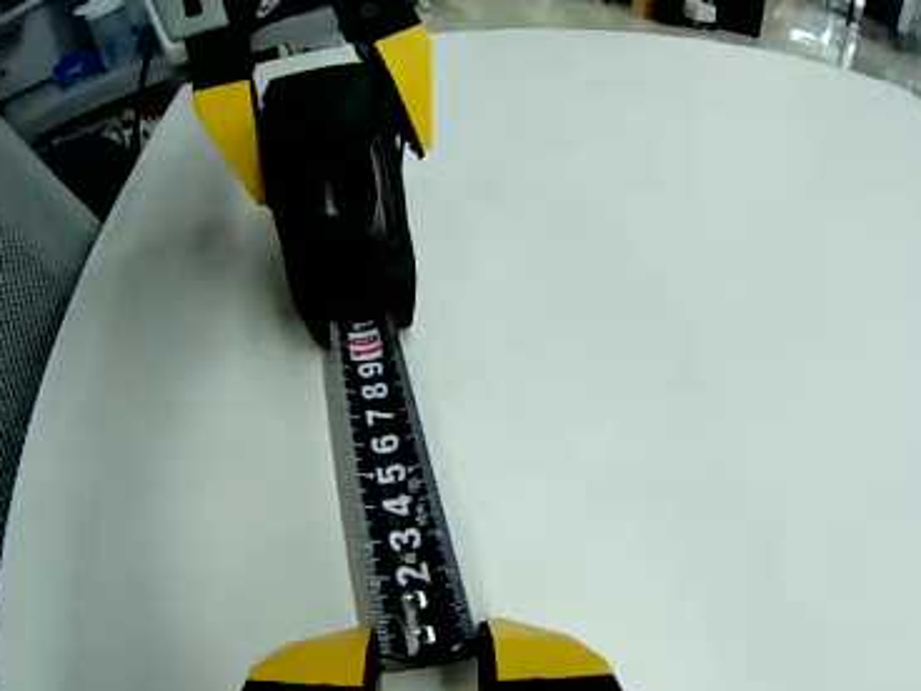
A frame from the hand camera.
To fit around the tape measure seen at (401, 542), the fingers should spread 25 mm.
